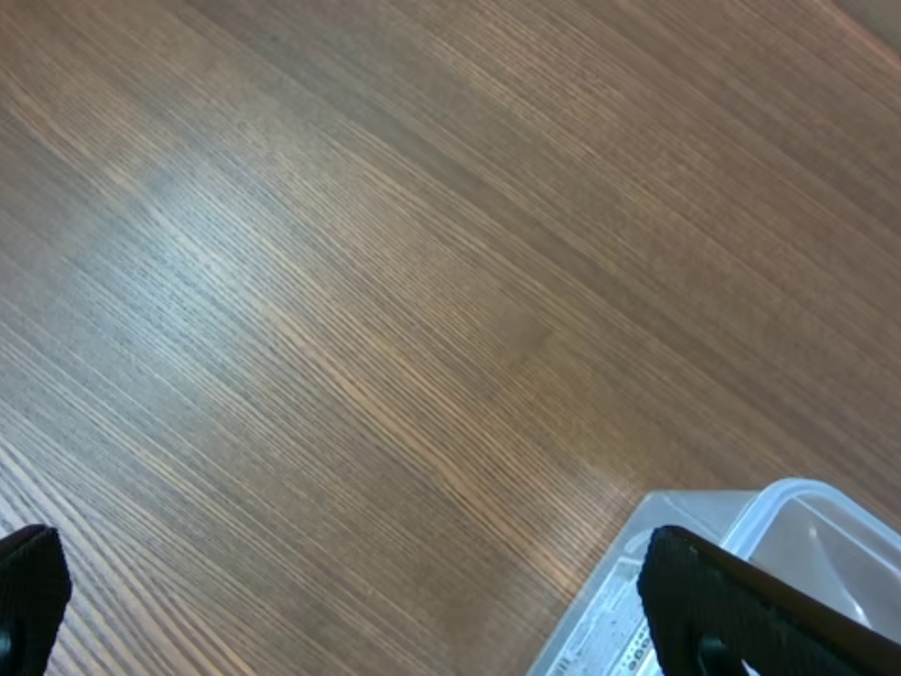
1. Looking down the gripper's axis, how far ahead of the tips is the container near [886, 601] (mm)? Roughly is fine.
151
2. is the container near [886, 601] on the gripper's right side
Return a boolean.
True
3. by how far is the container near [886, 601] above or below the gripper axis in the wrist cam image
Measure in mm. Roughly is fine.
down: 188
